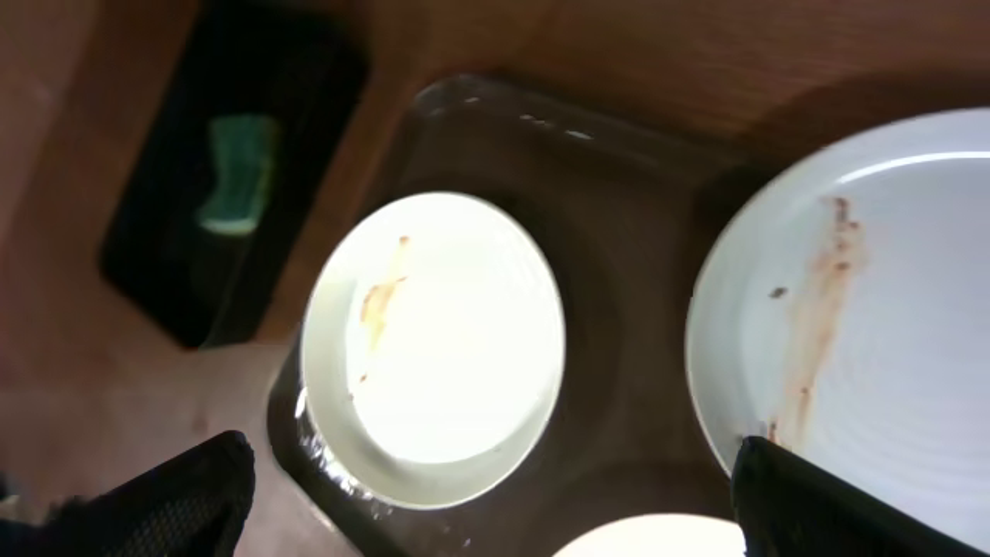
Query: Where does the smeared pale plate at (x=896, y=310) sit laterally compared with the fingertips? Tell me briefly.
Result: Maybe 16.9 cm right.
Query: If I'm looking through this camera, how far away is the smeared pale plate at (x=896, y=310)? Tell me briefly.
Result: Roughly 20.8 cm.
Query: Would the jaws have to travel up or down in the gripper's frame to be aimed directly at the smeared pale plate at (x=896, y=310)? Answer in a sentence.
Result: Go down.
